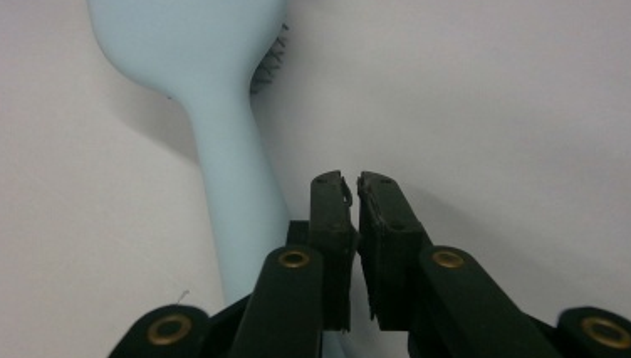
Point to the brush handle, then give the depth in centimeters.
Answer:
(237, 180), 11.2 centimeters

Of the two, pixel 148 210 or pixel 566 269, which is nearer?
pixel 566 269

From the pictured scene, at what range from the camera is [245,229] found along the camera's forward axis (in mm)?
92

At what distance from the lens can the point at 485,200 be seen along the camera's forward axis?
12.6 centimetres

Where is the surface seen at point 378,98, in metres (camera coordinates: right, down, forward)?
(0.025, -0.032, 0.143)

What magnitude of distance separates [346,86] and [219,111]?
0.054 meters

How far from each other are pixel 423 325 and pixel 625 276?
9.1 centimetres

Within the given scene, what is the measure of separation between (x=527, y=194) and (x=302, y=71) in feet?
0.317

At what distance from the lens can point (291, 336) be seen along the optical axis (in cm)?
5.1

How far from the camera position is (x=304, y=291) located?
0.061 m

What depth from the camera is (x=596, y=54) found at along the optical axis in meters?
0.137

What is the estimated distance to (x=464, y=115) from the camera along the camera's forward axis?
136 millimetres

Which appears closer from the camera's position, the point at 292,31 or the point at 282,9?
the point at 282,9

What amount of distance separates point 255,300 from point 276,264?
10mm

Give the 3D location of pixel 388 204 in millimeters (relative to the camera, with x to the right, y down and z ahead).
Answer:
(17, 6, 82)

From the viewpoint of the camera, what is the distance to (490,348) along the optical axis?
4.8cm

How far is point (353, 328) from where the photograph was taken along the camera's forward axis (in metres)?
0.119

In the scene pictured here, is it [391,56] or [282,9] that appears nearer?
[282,9]
